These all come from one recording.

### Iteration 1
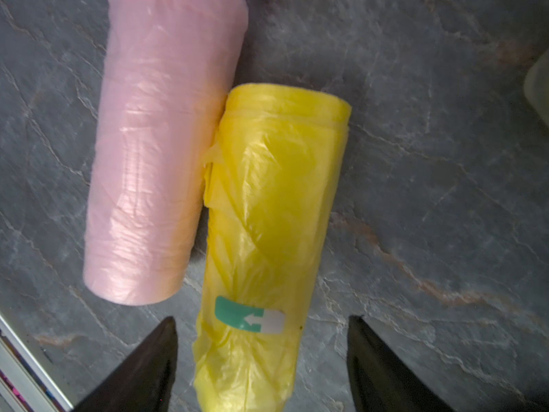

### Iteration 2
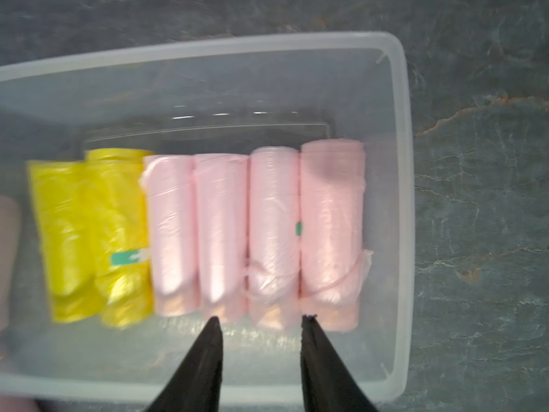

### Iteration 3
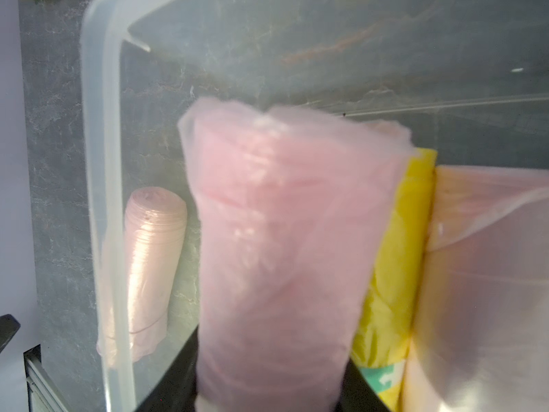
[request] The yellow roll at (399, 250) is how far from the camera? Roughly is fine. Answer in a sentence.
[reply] Its depth is about 9 cm.
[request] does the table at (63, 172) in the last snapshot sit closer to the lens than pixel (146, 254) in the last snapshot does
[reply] no
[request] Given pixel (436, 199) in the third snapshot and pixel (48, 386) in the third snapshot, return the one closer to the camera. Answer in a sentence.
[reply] Pixel (436, 199) in the third snapshot is closer.
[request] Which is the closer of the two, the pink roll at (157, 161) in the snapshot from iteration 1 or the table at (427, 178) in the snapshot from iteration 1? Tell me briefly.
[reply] Should be the pink roll.
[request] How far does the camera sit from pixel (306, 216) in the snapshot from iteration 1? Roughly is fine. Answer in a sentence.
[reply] Its depth is about 9 cm.
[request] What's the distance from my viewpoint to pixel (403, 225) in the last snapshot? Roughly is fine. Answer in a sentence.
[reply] Pixel (403, 225) in the last snapshot sits about 8 cm away.
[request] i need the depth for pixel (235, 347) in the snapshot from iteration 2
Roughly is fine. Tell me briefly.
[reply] About 24 cm.
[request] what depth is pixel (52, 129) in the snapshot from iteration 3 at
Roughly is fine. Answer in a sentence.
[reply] I'd estimate 27 cm.
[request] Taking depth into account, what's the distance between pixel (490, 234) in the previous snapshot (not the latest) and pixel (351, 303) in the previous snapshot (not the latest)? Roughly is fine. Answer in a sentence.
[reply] My estimate is 16 cm.
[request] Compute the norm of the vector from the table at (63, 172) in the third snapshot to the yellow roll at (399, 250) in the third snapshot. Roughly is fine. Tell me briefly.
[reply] Straight line: 37 cm.
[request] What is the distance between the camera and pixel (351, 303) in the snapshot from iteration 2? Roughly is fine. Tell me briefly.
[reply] Roughly 17 cm.
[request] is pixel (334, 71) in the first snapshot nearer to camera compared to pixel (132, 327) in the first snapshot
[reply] yes
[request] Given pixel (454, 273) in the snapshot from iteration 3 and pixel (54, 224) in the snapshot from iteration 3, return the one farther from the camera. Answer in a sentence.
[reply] That would be pixel (54, 224) in the snapshot from iteration 3.
